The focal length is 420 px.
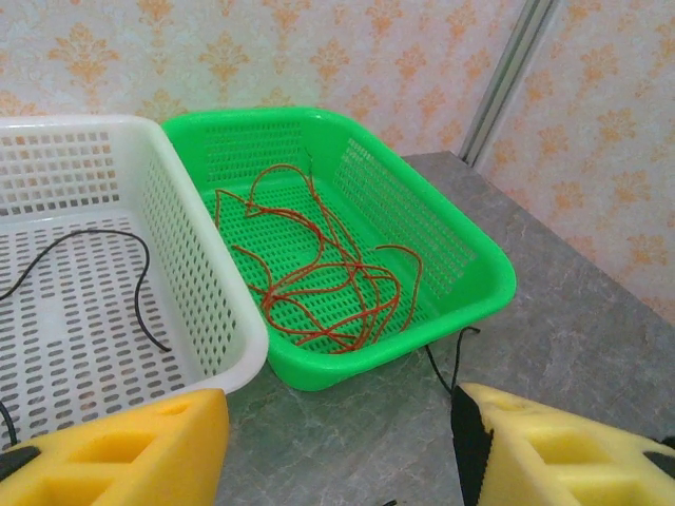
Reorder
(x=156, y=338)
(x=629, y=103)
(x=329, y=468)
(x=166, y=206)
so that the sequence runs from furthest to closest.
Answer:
(x=629, y=103) > (x=166, y=206) > (x=156, y=338) > (x=329, y=468)

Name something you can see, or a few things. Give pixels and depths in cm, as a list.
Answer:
- green basket (480, 265): 41.2 cm
- white basket (227, 328): 29.5 cm

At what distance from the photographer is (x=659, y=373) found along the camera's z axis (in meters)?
0.467

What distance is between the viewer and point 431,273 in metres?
0.465

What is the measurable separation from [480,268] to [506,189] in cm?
43.0

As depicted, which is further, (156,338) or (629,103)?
(629,103)

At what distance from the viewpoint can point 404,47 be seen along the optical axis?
59.1 centimetres

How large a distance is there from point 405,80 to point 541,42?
23.9 centimetres

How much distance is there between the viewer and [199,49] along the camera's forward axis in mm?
455

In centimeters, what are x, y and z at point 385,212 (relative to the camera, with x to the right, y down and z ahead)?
(6.6, -5.2, 51.7)

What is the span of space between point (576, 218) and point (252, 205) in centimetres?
52.5

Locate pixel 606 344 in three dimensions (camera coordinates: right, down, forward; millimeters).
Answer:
(324, 106, 485)

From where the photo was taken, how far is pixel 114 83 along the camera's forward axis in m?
0.435

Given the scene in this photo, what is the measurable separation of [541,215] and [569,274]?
0.612 ft

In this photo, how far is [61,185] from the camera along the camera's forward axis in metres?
0.432

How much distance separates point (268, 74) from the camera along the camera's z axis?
515mm

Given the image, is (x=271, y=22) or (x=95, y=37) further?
(x=271, y=22)

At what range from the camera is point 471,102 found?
2.417 feet
